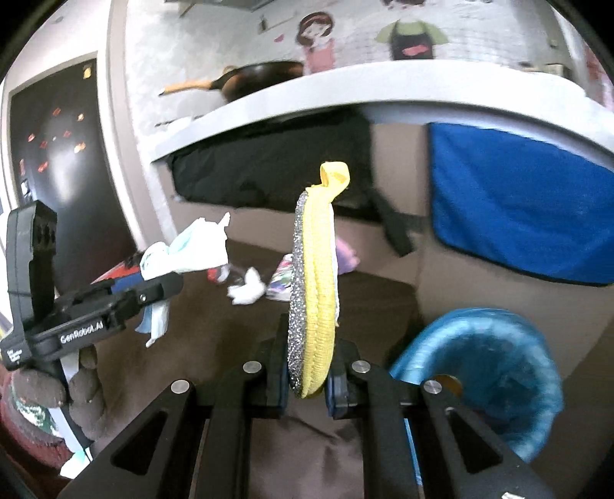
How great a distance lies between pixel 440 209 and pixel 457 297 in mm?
151

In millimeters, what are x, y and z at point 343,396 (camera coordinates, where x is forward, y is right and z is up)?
(66, 12, -43)

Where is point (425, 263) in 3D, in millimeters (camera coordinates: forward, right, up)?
(333, 183, -3)

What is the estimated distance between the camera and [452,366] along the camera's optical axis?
1.012 feet

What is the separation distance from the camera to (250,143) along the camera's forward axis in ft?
1.36

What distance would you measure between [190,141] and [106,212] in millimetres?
1914

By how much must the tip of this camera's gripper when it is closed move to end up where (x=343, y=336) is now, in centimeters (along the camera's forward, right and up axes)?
(17.7, 4.9, -6.4)

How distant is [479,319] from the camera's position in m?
0.27

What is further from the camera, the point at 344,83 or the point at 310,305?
the point at 344,83

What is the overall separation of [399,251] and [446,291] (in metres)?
0.11

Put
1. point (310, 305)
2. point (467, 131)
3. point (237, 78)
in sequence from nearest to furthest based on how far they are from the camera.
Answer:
point (310, 305) < point (467, 131) < point (237, 78)

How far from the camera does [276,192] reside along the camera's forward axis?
428mm

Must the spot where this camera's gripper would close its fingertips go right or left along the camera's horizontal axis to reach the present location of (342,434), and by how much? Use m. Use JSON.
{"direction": "right", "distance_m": 0.037}

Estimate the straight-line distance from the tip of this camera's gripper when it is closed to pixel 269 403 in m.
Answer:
0.07

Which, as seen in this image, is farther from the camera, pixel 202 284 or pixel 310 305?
pixel 202 284

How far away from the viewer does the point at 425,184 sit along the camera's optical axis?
0.27m

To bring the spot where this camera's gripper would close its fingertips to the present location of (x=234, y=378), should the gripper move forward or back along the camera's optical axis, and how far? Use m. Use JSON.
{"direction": "back", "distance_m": 0.059}

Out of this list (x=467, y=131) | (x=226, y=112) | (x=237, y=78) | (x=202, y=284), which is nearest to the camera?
(x=467, y=131)

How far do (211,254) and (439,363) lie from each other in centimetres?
33.8

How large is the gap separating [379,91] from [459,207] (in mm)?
173

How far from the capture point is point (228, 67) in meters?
0.73

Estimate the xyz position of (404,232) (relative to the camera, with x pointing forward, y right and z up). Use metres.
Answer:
(0.304, 0.134, 0.039)

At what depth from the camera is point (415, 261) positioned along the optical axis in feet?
1.12

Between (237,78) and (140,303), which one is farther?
(237,78)

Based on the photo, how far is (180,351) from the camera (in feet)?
1.03

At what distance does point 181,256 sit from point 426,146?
0.977 ft

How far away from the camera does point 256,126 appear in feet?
1.29
